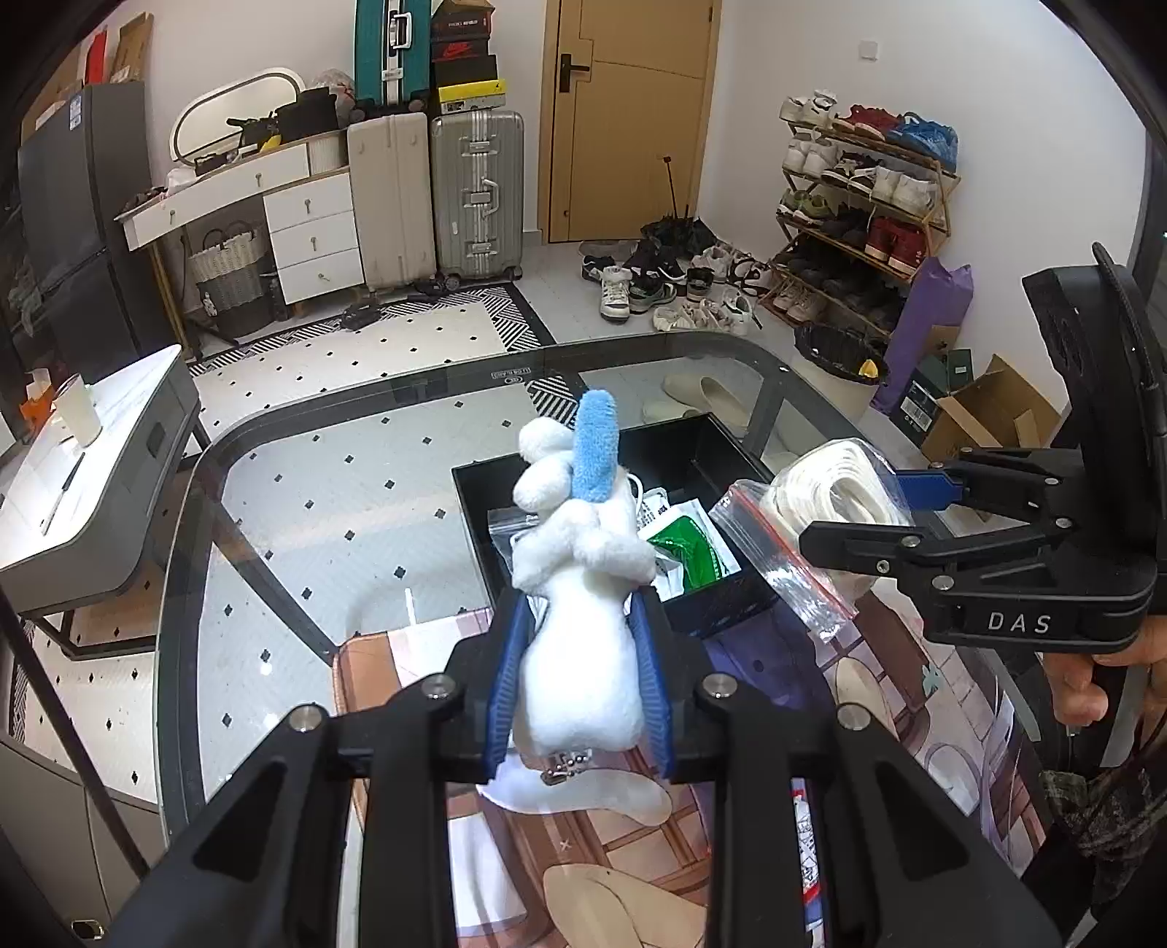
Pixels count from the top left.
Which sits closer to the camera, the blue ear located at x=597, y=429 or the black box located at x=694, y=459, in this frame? blue ear
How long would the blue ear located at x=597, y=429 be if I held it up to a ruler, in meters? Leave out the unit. 0.032
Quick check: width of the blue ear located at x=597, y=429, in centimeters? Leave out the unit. 1.2
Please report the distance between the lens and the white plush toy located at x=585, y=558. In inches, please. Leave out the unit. 4.5
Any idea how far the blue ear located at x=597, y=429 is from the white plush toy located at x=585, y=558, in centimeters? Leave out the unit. 3.6
